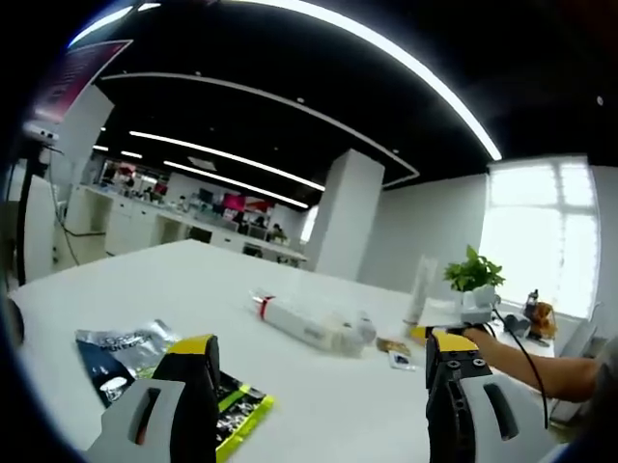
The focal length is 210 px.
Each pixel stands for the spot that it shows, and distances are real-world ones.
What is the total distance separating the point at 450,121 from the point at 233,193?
5.063 meters

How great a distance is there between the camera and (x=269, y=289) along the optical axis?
1.693ft

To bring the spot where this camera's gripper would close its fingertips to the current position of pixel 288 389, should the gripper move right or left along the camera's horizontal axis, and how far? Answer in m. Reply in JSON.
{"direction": "left", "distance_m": 0.027}

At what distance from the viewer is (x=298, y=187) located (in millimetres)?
5234

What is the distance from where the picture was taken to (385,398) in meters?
0.167

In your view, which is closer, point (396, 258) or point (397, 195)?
point (396, 258)

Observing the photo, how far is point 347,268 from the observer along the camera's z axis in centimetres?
315.4

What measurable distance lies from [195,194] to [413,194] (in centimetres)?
523.6

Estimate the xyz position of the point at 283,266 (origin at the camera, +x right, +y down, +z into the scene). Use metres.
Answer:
(-0.181, 0.121, 1.034)

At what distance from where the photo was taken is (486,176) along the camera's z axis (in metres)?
2.016

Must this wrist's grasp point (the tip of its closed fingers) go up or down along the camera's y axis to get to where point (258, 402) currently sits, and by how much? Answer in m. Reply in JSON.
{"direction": "down", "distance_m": 0.077}

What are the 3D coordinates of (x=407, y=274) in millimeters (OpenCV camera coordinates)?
(1407, 503, 3043)

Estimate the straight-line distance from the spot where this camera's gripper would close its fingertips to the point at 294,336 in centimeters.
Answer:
18.5

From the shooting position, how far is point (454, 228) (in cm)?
242.3

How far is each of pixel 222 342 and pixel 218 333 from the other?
0.074 feet

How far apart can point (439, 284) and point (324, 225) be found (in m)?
1.908

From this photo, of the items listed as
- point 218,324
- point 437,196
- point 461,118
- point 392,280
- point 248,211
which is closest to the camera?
point 218,324

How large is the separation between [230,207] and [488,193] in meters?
5.289

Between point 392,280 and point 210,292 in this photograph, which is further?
point 392,280

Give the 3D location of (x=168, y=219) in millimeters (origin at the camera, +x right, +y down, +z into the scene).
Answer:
(-1998, -313, 2181)

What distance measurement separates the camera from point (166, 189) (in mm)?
4401

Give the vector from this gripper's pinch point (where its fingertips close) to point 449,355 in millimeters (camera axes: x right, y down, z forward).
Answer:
(64, 3, -52)

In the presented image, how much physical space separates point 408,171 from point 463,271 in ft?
9.416

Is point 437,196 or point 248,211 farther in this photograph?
point 248,211

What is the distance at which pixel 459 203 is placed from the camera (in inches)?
95.36

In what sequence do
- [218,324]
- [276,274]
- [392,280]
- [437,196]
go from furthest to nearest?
1. [392,280]
2. [437,196]
3. [276,274]
4. [218,324]

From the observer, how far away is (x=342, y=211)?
3067mm
